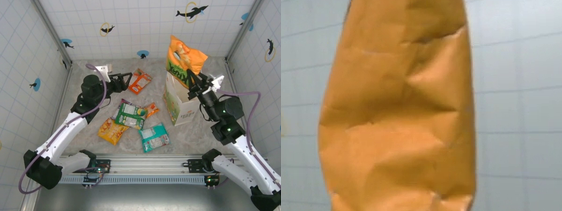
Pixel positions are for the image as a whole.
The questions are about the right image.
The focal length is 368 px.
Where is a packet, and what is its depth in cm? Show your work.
Position in the image: (398, 143)
Edge pixels: (318, 136), (474, 132)
Size in pixels = sqrt((474 - 318)^2 + (136 - 132)^2) = 156 px
Real size: about 2.9 cm
Distance from the camera = focal length * real size / size in pixels = 368 * 2.9 / 156 = 6.8 cm
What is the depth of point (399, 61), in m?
0.063
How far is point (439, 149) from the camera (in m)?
0.063
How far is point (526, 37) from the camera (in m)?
0.574
